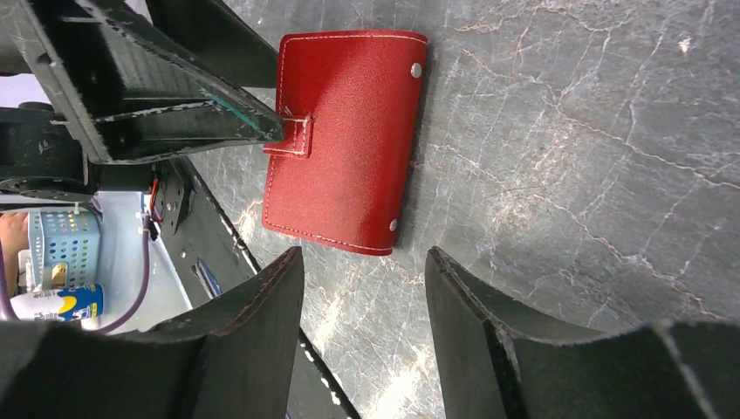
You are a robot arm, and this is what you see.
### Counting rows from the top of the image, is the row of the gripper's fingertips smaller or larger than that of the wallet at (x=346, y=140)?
larger

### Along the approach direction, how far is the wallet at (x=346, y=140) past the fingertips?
6.0 centimeters

